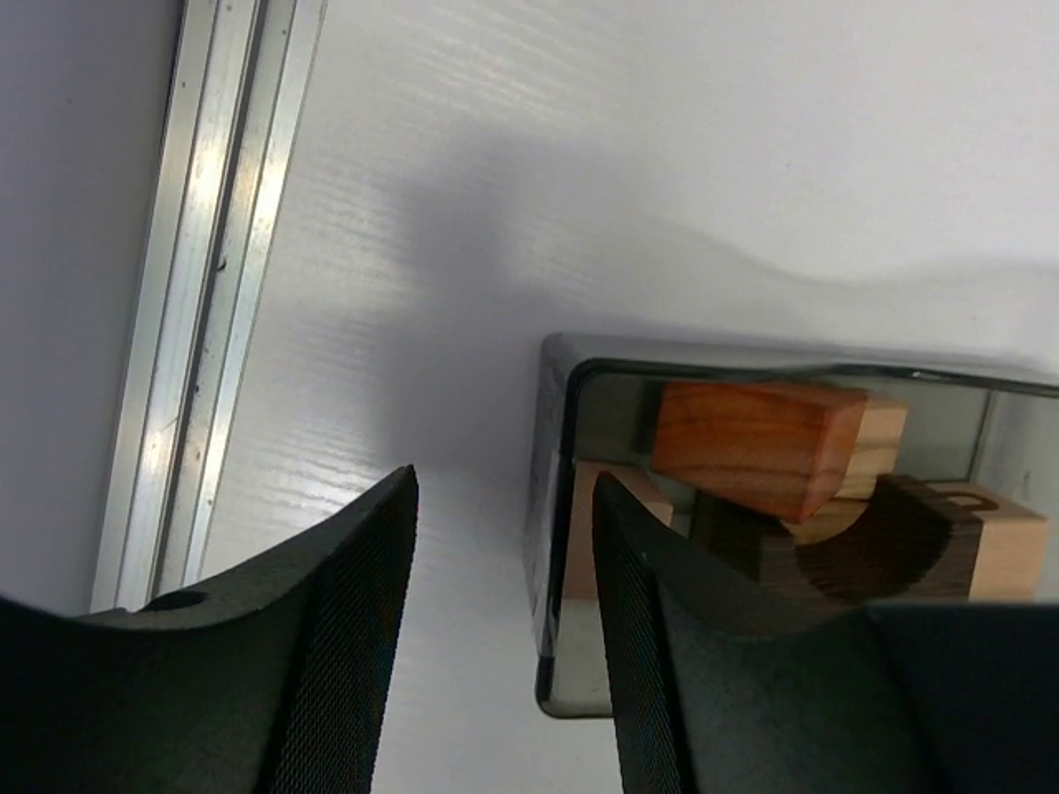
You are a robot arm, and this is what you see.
Determine the physical width of the reddish-brown block at (x=758, y=445). Give it in metres. -> The width across the reddish-brown block at (x=758, y=445) works out to 0.030 m.
Okay, and how long is the reddish-brown block at (x=758, y=445) in metres? -> Tip to tip, the reddish-brown block at (x=758, y=445) measures about 0.049 m.
i need the depth for the small tan block at (x=1013, y=545)
Give it in metres. -> From the lens, the small tan block at (x=1013, y=545) is about 0.174 m away.
Give the depth of the reddish-brown block at (x=758, y=445) relative to the camera. Give it in metres. -> The reddish-brown block at (x=758, y=445) sits 0.156 m from the camera.
